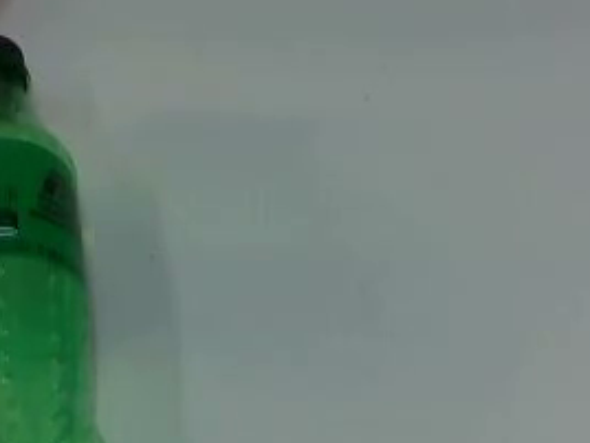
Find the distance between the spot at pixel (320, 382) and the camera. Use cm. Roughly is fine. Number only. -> 49
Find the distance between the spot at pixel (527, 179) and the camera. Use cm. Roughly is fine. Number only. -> 56
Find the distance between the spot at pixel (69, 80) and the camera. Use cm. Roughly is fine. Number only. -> 60
